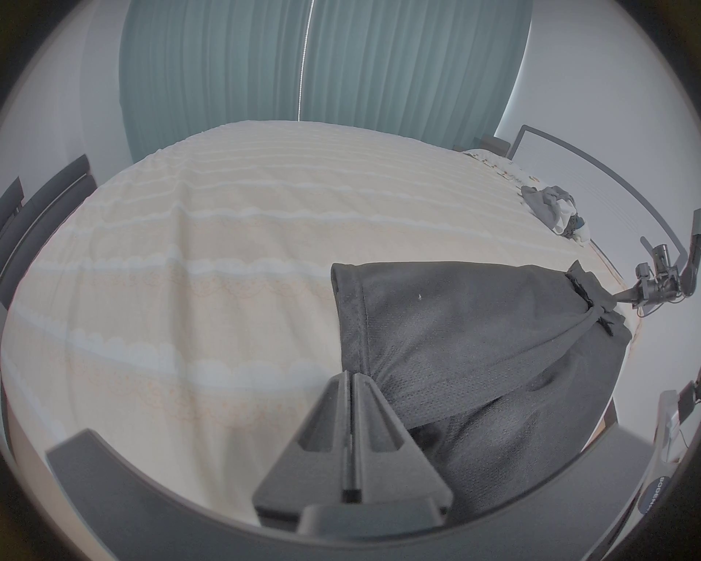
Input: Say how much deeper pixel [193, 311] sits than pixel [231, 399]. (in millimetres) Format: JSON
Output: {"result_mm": 24}
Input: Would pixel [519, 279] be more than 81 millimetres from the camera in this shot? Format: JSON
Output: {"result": true}
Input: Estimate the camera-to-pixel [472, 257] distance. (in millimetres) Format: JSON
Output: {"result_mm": 190}
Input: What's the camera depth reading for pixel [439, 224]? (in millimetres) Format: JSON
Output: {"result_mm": 223}
